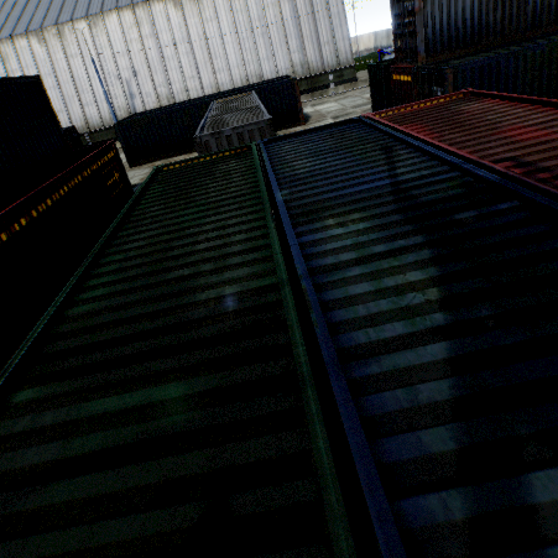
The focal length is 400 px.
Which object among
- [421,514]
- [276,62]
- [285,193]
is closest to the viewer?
[421,514]

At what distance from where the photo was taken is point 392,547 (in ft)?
5.66

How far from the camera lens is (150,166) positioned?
24.8 m

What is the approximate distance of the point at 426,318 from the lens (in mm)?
2982

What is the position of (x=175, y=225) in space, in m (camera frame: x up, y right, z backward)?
(0.81, -1.57, -5.83)

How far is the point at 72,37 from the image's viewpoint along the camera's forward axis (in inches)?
1319

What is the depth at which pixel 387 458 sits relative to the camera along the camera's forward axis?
216 cm

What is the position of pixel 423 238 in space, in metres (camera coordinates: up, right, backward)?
(0.42, 1.43, -3.97)

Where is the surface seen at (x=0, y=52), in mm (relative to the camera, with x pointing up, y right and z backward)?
(20924, -25763, -33512)

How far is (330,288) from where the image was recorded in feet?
11.8

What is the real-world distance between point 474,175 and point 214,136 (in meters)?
9.15

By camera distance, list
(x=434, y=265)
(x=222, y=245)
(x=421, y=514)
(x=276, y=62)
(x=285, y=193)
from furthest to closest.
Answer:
(x=276, y=62)
(x=285, y=193)
(x=222, y=245)
(x=434, y=265)
(x=421, y=514)

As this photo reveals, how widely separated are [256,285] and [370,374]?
1557 mm

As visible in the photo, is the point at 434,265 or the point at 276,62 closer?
the point at 434,265

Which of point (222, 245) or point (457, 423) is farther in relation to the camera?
point (222, 245)

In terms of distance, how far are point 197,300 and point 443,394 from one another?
7.57 feet

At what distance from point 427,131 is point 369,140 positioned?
105 centimetres

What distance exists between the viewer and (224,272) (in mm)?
4209

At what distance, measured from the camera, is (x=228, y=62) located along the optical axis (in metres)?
34.9

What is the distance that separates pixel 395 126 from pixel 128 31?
36382 millimetres

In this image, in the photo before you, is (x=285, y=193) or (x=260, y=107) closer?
(x=285, y=193)

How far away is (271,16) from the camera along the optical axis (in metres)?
34.0

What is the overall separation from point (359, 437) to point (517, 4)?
19.0m
